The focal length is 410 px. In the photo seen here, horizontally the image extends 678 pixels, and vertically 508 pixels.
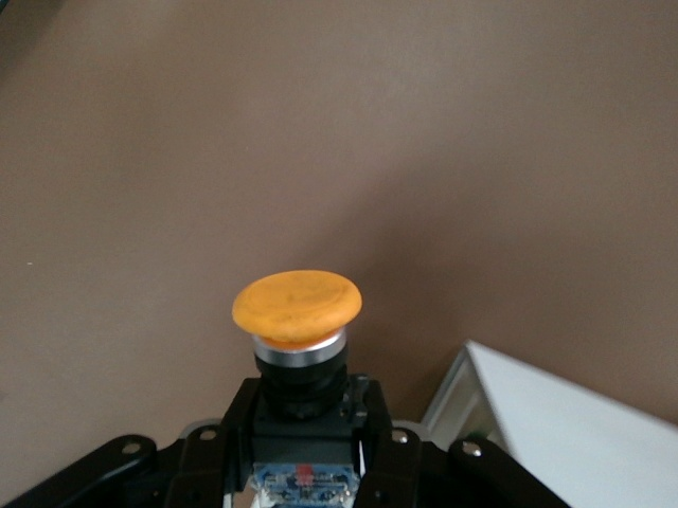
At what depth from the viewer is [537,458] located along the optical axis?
0.291 metres

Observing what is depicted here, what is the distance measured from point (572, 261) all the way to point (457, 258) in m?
0.125

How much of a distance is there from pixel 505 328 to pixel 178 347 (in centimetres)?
40.7

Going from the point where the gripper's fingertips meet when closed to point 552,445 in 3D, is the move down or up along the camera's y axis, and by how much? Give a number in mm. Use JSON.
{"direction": "down", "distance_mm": 89}

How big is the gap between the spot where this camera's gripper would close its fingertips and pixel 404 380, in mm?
367

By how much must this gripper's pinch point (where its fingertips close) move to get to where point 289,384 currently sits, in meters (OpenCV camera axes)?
(-0.005, -0.020, -0.036)

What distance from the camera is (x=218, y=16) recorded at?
41.8 cm

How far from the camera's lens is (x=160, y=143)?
460mm

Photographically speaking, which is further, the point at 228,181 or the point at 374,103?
the point at 228,181

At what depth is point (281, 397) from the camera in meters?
0.128

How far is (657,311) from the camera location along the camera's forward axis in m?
0.451

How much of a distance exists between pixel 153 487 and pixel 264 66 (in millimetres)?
414

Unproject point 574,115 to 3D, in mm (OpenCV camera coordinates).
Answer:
(234, -140, 408)

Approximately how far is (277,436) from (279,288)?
4.7cm

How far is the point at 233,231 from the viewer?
479 mm

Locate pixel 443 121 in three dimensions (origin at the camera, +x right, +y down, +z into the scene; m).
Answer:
(0.105, -0.139, 0.423)

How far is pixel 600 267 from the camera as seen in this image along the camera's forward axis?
44.5 centimetres

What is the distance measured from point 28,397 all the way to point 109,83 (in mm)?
455

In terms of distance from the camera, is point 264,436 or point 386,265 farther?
point 386,265

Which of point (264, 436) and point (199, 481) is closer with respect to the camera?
point (199, 481)

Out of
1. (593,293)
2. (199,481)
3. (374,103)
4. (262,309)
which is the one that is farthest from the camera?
(593,293)

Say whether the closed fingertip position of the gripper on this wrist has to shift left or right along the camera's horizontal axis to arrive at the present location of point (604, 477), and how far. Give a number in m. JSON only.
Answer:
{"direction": "right", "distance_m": 0.209}

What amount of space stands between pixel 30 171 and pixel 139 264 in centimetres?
16.7

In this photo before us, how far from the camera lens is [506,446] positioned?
0.295 metres

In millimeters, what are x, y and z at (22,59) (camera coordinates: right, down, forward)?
(-354, -217, 451)

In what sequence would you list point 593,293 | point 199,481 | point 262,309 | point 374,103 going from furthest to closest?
1. point 593,293
2. point 374,103
3. point 262,309
4. point 199,481

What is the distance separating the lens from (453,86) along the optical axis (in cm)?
41.3
